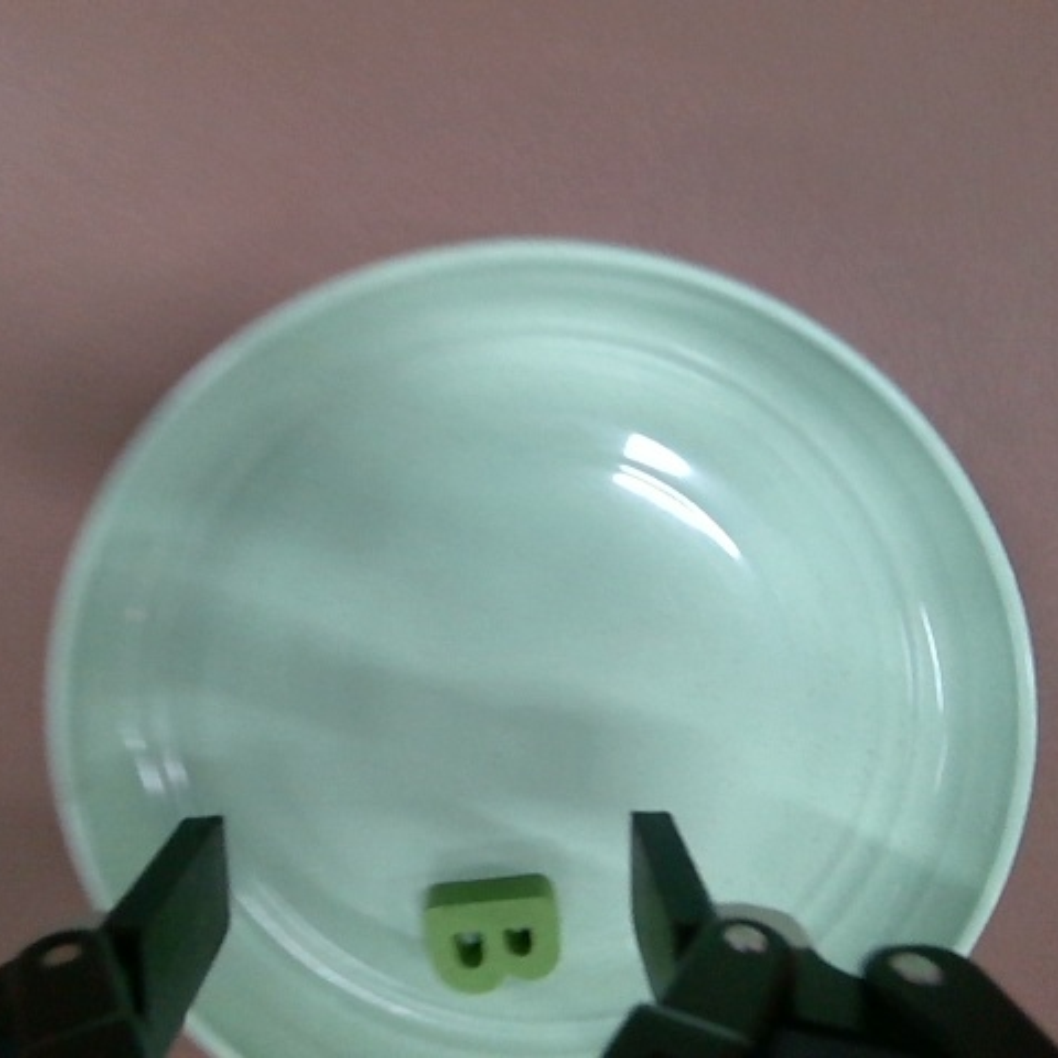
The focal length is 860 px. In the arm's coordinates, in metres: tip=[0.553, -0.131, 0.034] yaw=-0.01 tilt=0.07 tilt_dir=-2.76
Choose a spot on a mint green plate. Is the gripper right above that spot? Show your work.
Mint green plate: at (525, 541)
Where the gripper would land: (444, 769)
Gap right in the picture ≈ 0.019 m
Gap up in the picture ≈ 0.054 m
Picture right, in the arm's axes = (cos(yaw), sin(yaw)) = (cos(-0.01), sin(-0.01)) = (1.000, -0.010)
Picture up, in the arm's axes = (-sin(yaw), cos(yaw)) = (0.010, 1.000)
Move = gap right × picture right + gap up × picture up = 0.019 × (1.000, -0.010) + 0.054 × (0.010, 1.000) = (0.020, 0.054) m
Target = tip + move = (0.553, -0.131) + (0.020, 0.054) = (0.573, -0.077) m
Distance to move = √(0.020² + 0.054²) = 0.058 m
Lined up (within 0.02 m)? 0.058 ≥ 0.02, so no
